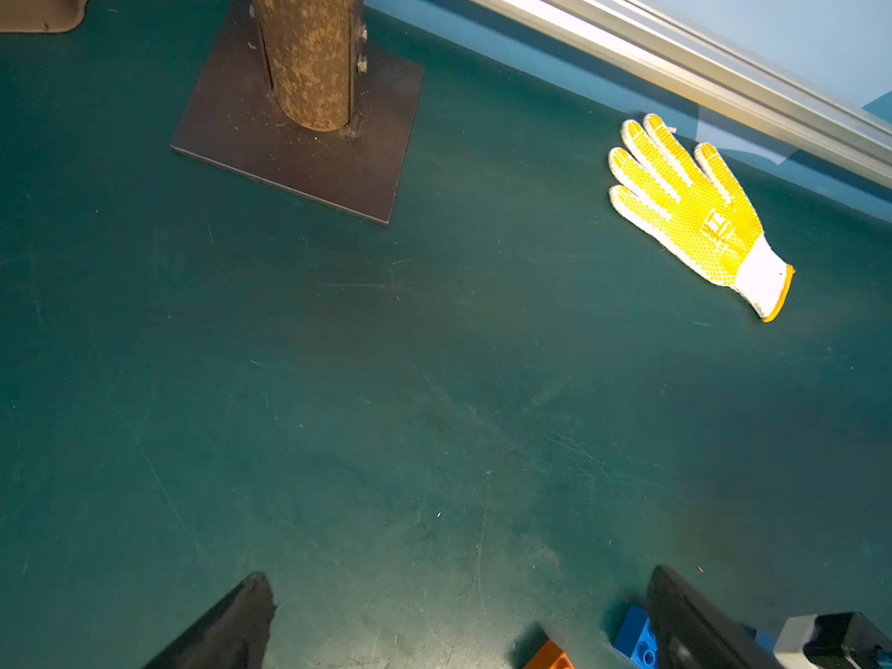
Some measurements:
Is the dark blue block at pixel 635,642 less than 40 cm from the gripper's fingertips?
Yes.

Is the yellow glove less than 60 cm from the gripper's fingertips?
Yes.

